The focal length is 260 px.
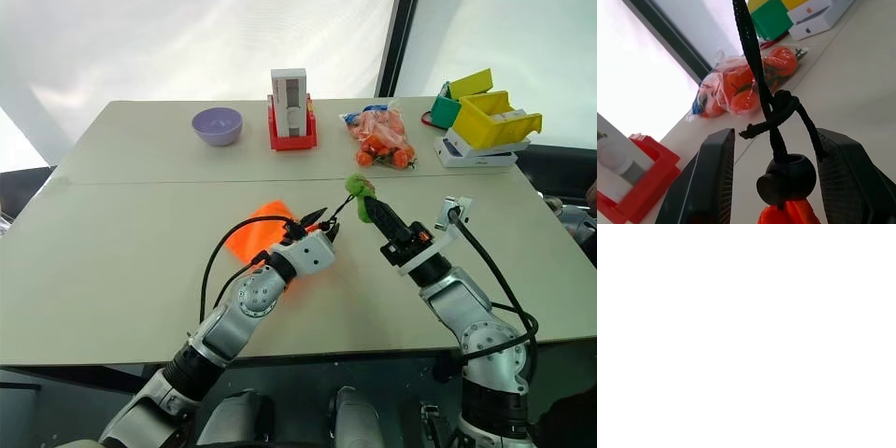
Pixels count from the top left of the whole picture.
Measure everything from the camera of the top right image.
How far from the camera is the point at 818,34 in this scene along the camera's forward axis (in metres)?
0.47

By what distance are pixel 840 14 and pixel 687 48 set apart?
614 millimetres

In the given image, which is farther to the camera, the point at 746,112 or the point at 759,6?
the point at 759,6

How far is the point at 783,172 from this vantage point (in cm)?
9.0

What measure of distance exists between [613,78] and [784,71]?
2.201 ft

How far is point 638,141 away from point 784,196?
374 mm

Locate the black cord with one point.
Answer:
[748,44]

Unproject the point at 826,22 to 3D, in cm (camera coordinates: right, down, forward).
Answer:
(13.9, -15.6, 45.1)

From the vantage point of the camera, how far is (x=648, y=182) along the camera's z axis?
387mm

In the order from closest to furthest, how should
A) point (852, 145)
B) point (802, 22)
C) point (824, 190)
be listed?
point (852, 145), point (824, 190), point (802, 22)

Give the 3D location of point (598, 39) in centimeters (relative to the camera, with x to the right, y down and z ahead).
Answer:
(-47.3, -23.3, 83.4)

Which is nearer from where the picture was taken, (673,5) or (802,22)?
(802,22)

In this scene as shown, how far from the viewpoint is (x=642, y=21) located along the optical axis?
890 millimetres

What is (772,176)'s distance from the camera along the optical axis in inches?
3.65

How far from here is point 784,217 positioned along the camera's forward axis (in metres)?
0.10

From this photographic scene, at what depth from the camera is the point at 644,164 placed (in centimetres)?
40.0

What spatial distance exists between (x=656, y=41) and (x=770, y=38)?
504 millimetres

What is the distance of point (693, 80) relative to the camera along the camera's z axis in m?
1.00
